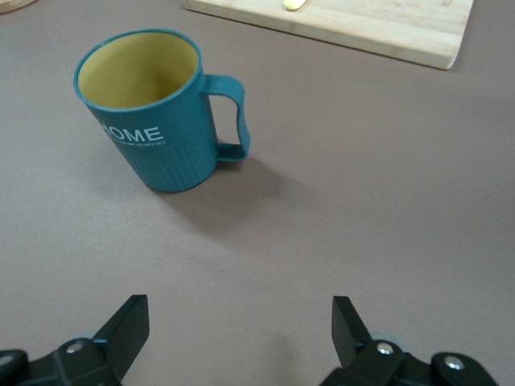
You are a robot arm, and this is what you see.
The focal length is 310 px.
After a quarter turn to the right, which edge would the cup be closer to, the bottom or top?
top
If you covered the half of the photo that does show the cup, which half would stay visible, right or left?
right
